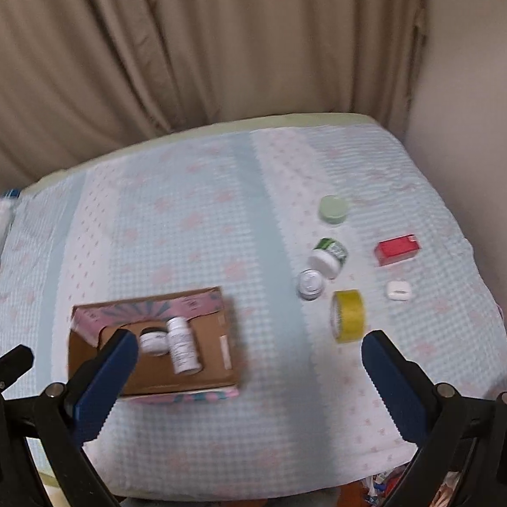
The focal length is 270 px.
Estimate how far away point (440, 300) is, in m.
0.472
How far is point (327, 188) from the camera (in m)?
0.661
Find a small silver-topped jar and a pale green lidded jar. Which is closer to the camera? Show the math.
Small silver-topped jar: at (310, 284), depth ≈ 50.2 cm
Pale green lidded jar: at (333, 210), depth ≈ 58.1 cm
Depths: 50.2 < 58.1
Closer: small silver-topped jar
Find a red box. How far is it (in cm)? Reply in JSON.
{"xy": [398, 250], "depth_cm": 51.3}
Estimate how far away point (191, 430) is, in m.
0.401
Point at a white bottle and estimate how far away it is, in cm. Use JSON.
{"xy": [182, 344], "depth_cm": 44.9}
